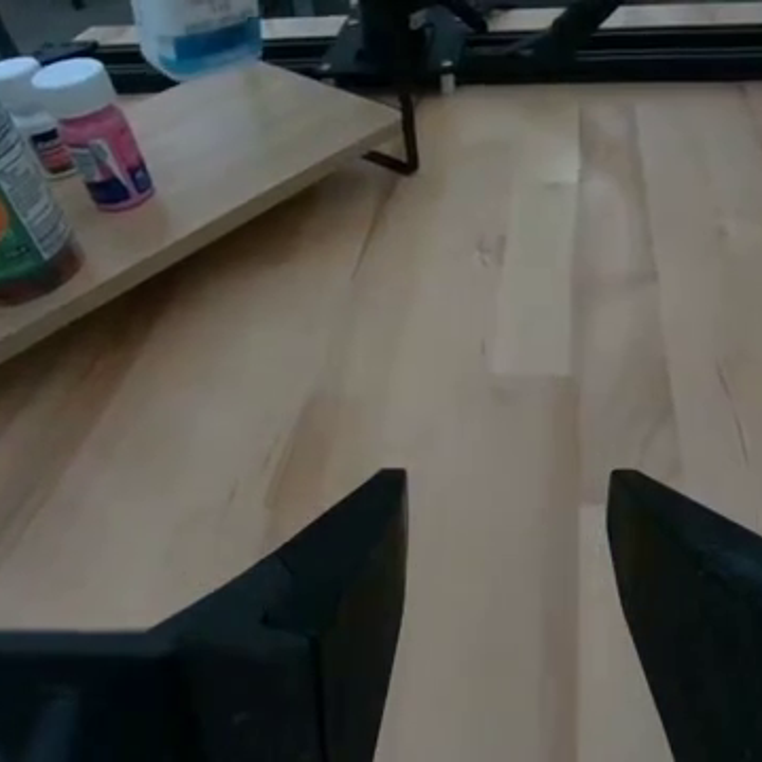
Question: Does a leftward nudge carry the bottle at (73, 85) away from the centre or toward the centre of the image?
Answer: Away from the centre.

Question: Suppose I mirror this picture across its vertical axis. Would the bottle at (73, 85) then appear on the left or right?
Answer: Right.

